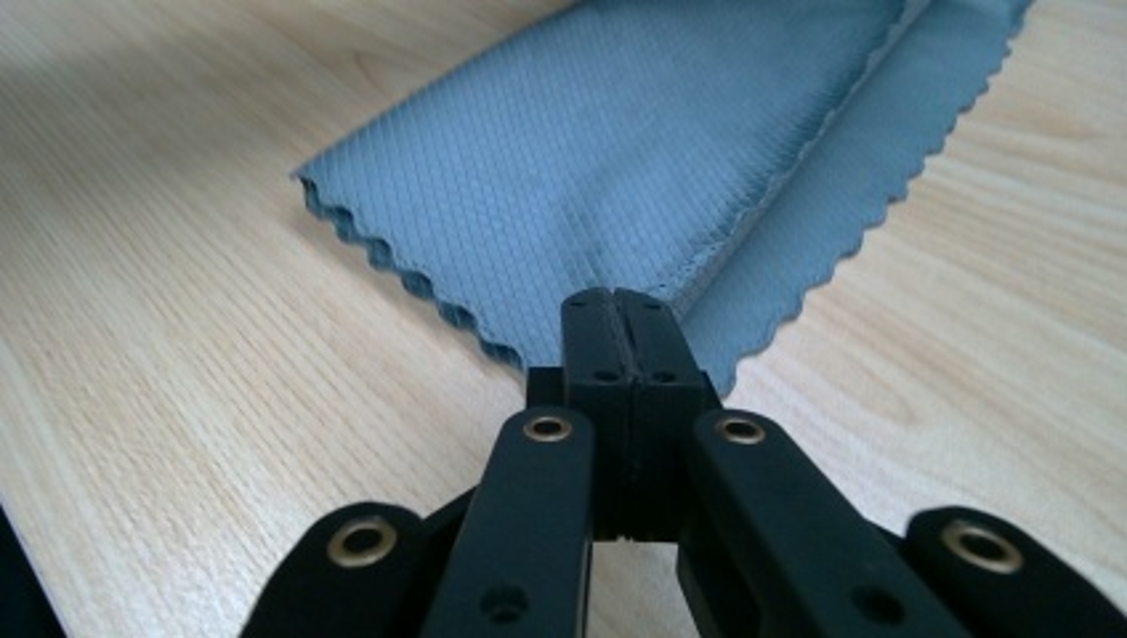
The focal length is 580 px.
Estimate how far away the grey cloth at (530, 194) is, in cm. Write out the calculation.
Physical size ≈ 16.2 cm
Opposite edges: (307, 194), (905, 194)
Apparent size = 905 - 307 = 598 px
Depth = focal length × physical size / apparent size = 580 × 16.2 / 598 = 15.7 cm
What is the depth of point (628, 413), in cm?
7.6
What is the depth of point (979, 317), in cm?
13.4
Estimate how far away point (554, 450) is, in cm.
6.6
